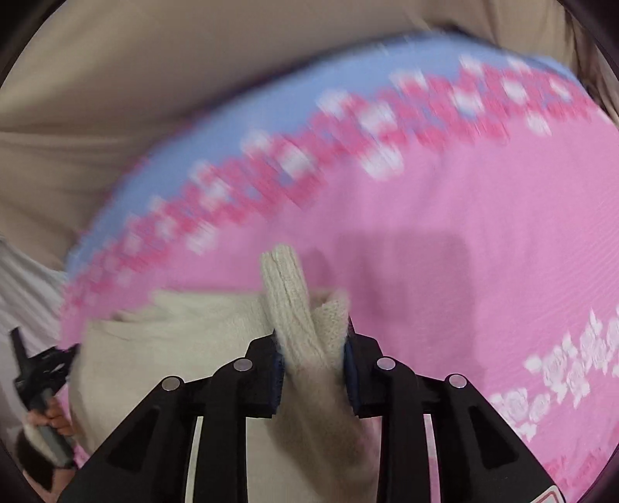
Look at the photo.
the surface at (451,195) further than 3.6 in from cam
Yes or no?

yes

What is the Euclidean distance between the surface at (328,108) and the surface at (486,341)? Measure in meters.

roughly 0.27 m

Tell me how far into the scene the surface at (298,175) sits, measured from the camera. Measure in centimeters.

roughly 22 cm

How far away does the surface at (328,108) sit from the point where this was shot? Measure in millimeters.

roughly 235 mm

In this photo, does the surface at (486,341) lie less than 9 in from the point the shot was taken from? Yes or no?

yes

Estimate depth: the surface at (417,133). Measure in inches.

roughly 7 in

